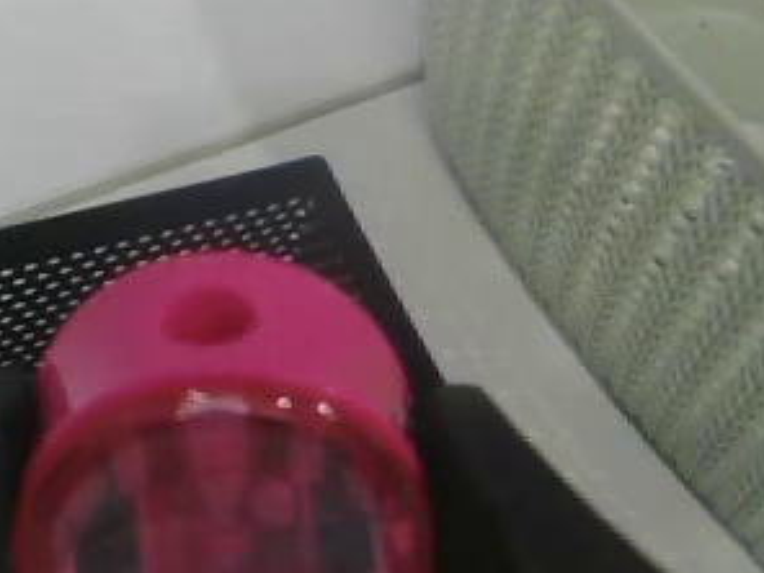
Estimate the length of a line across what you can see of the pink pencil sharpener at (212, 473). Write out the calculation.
Real size ≈ 3.1 cm
Opposite edges: (27, 473), (419, 473)
Size in pixels = 419 − 27 = 392 px
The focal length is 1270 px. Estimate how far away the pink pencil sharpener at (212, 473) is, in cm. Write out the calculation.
Depth = focal length × real size ÷ size in pixels = 1270 × 3.1 ÷ 392 = 10.0 cm
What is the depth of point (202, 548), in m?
0.104
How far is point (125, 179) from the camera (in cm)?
30.8
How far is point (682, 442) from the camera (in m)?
0.260
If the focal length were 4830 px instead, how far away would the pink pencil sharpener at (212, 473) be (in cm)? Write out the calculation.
Depth = focal length × real size ÷ size in pixels = 4830 × 3.1 ÷ 392 = 38.2 cm
